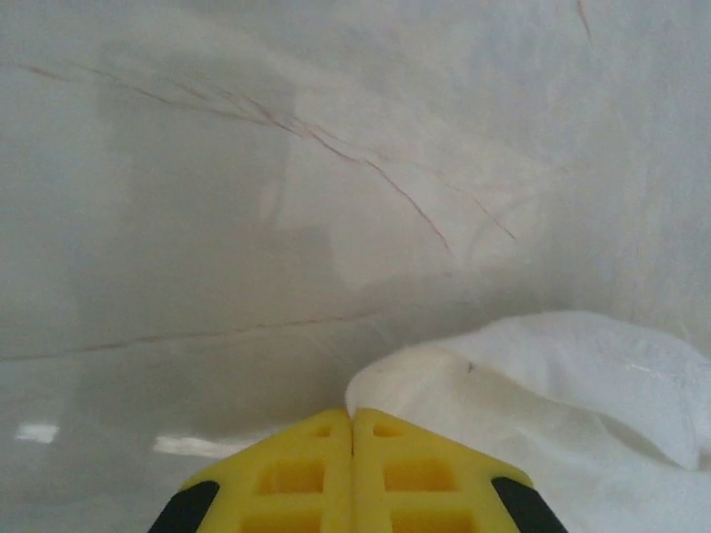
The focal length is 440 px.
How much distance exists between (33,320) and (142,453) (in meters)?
0.034

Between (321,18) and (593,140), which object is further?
(593,140)

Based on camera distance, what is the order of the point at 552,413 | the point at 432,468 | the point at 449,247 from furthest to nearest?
1. the point at 552,413
2. the point at 449,247
3. the point at 432,468

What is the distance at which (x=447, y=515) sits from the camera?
5.9cm

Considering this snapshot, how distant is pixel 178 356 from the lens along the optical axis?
85mm

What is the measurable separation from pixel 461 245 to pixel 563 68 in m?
0.043

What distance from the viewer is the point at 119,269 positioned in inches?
3.05

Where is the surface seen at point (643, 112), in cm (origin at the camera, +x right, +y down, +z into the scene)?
(6.9, -3.6, 10.1)

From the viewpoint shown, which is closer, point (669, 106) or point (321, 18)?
point (321, 18)

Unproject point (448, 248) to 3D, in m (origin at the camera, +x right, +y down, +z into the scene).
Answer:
(0.022, -0.004, 0.096)

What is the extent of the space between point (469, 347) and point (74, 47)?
0.096 meters

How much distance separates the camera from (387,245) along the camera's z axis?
9.2cm

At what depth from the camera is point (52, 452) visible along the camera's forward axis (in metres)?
0.084

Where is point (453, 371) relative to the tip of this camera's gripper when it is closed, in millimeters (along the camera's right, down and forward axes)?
(25, -10, 13)

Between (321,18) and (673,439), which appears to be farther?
(673,439)

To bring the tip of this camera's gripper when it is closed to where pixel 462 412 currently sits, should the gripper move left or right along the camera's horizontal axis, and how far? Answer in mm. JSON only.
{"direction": "right", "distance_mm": 28}

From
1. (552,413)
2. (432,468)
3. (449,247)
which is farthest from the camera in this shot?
(552,413)

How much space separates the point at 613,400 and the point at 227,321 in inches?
4.30

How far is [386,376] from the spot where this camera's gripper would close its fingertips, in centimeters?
1.5

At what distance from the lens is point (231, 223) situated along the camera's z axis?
0.266 ft

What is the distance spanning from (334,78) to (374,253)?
0.035m

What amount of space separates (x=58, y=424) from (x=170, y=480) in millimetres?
25

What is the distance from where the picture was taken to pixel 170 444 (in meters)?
0.090

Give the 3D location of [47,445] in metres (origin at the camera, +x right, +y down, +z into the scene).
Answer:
(-0.058, 0.034, 0.083)

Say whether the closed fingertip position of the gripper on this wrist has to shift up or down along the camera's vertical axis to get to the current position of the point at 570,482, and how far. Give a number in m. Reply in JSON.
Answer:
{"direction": "down", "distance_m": 0.030}

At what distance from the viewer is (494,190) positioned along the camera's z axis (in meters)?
0.095

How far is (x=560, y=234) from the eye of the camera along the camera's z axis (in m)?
0.104
